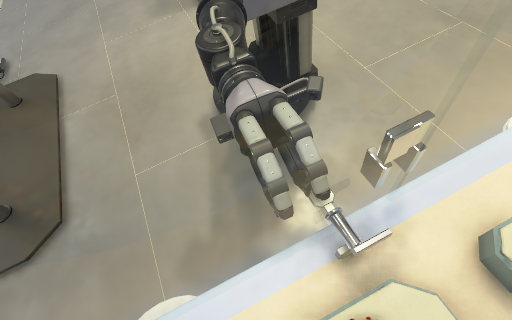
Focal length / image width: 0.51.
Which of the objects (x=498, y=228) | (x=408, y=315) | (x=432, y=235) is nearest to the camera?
(x=408, y=315)

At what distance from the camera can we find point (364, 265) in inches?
9.53

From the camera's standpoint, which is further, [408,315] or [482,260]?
[482,260]

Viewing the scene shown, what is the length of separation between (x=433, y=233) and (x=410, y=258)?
34 mm

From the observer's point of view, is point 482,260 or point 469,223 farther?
point 469,223

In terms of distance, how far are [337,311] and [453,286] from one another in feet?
0.337

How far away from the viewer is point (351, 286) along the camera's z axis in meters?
0.235

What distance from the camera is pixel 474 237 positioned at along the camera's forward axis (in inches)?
9.47

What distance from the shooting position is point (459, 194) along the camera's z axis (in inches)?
10.35

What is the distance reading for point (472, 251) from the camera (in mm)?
235

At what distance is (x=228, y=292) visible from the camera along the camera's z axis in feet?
0.814

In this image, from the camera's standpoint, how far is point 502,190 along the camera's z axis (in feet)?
0.848

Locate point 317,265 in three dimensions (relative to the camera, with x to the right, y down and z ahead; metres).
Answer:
(0.057, 0.098, 0.249)

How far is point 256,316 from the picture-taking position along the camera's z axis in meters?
0.234

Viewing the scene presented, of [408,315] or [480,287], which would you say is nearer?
[408,315]

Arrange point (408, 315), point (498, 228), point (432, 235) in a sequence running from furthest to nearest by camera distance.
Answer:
point (432, 235) → point (498, 228) → point (408, 315)

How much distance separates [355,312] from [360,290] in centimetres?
3.2

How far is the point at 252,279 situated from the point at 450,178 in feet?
0.732

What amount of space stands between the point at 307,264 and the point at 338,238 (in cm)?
3.9

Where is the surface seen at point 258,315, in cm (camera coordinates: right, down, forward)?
(0.2, 13.6, 23.4)

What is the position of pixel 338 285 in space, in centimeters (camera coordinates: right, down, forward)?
(7.3, 11.1, 23.7)

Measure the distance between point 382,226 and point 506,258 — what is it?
0.290ft

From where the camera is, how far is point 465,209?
0.255 metres
